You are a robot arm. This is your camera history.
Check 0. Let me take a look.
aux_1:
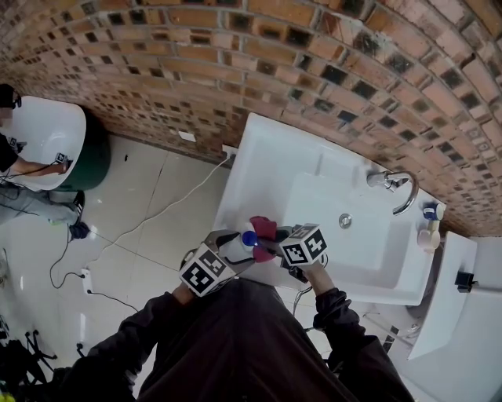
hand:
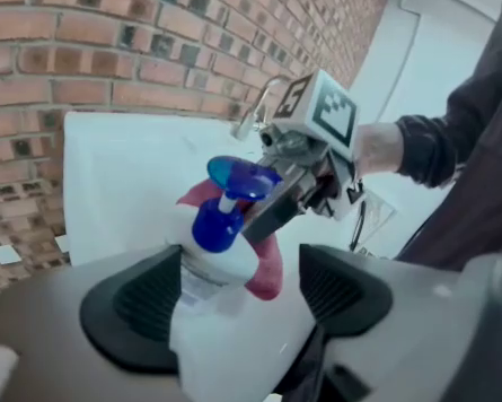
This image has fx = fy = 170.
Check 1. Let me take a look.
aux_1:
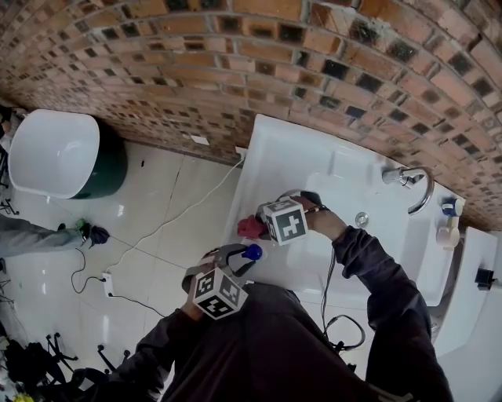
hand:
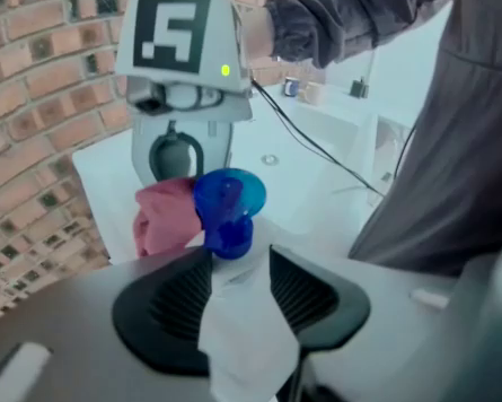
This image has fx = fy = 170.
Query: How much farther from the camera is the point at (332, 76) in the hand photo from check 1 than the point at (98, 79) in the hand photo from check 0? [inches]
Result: 38.3
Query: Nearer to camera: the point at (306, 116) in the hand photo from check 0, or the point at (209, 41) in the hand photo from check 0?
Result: point at (306, 116) in the hand photo from check 0
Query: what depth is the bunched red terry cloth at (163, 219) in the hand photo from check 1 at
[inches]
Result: 4.4
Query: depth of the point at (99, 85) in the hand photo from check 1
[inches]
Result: 8.7
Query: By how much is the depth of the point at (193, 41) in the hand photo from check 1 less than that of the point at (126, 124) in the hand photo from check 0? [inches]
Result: 8.8
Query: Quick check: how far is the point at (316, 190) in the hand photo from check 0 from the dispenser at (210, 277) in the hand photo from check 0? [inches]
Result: 5.3
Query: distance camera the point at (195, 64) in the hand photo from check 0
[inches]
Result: 12.9
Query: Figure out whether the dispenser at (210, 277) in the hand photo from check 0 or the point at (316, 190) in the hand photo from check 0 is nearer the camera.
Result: dispenser at (210, 277) in the hand photo from check 0
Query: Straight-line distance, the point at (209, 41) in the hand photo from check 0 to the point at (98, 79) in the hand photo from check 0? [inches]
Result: 10.9
